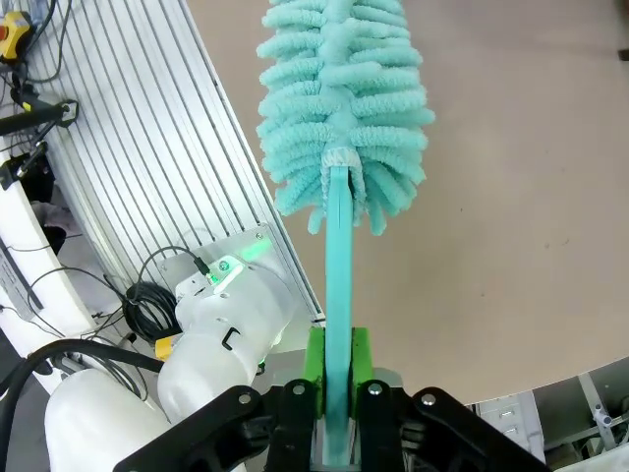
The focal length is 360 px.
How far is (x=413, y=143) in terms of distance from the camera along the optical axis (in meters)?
0.119

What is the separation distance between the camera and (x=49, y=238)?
517 mm

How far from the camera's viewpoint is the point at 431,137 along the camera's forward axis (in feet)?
0.952

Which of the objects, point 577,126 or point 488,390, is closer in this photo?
point 577,126

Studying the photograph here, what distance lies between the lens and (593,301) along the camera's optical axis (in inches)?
11.59

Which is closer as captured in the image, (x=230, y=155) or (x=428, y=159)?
(x=428, y=159)

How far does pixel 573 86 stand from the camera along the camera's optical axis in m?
0.225

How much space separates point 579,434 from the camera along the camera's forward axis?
937 millimetres

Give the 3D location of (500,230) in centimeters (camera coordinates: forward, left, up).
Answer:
(30.5, -18.3, 1.5)

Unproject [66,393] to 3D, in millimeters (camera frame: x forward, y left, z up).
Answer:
(245, 210, -128)

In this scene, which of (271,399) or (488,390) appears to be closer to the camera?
(271,399)

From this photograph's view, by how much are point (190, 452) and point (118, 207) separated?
21.59 inches

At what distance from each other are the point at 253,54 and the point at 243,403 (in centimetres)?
30.8

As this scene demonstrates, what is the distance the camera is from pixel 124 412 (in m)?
0.265

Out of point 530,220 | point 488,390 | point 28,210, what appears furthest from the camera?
point 28,210

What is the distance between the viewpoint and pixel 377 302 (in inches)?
15.03

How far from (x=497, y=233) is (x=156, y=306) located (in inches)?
19.78

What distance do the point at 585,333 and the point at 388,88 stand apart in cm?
37.9

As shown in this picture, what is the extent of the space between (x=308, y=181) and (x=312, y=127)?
2.0 centimetres

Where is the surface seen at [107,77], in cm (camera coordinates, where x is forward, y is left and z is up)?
(44.2, 30.1, 25.6)

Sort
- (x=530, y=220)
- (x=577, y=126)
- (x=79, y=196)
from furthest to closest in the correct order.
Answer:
(x=79, y=196), (x=530, y=220), (x=577, y=126)

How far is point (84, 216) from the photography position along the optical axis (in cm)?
56.5

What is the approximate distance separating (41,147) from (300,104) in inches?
21.00
